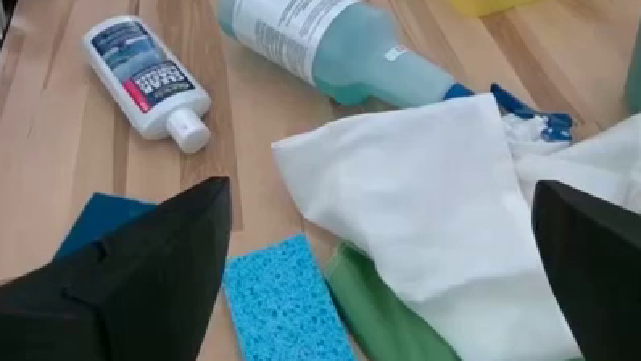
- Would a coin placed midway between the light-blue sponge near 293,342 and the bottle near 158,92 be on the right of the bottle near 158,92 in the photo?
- yes
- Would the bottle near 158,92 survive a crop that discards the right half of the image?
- yes
